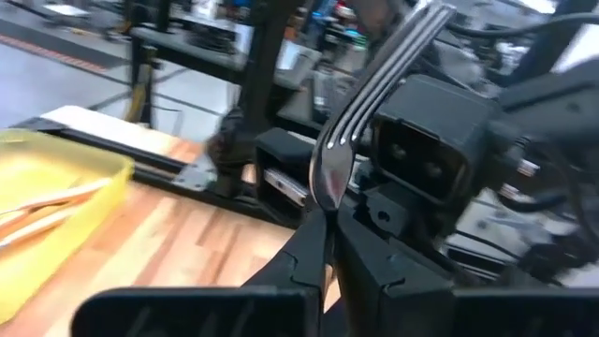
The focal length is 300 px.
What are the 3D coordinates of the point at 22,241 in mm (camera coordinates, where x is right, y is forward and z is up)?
(-348, 374, -88)

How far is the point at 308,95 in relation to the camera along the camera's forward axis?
977 mm

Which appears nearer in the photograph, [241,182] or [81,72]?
[241,182]

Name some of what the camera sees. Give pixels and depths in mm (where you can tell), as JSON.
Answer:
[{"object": "table", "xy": [202, 248], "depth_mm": 450}, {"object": "grey metal fork", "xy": [360, 103]}]

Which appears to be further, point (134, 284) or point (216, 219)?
point (216, 219)

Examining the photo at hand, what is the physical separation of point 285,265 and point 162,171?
543 mm

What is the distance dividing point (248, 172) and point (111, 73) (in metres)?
3.115

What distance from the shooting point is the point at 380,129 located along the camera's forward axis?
14.0 centimetres

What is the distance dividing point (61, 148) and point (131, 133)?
0.541 ft

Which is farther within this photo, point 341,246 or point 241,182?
point 241,182

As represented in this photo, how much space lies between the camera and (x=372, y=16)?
234 mm

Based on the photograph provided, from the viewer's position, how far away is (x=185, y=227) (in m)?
0.473

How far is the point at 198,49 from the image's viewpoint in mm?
818

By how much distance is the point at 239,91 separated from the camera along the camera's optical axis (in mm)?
440

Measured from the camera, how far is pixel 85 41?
339.5 cm

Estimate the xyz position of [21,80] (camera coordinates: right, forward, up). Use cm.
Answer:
(-219.5, 234.5, 70.5)

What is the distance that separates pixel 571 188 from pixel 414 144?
0.335 ft

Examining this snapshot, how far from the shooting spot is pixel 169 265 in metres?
0.411
